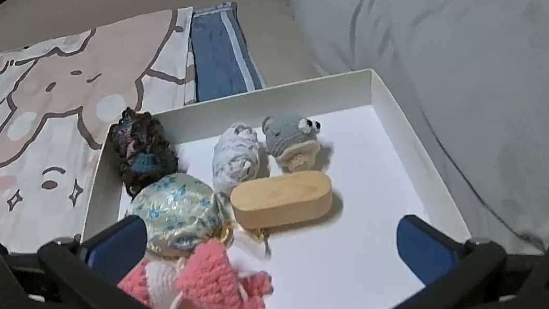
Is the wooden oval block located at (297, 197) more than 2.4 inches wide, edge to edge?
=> Nope.
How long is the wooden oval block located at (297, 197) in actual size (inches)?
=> 3.5
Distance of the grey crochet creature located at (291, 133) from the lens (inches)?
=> 14.8
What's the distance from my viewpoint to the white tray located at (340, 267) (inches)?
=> 12.2
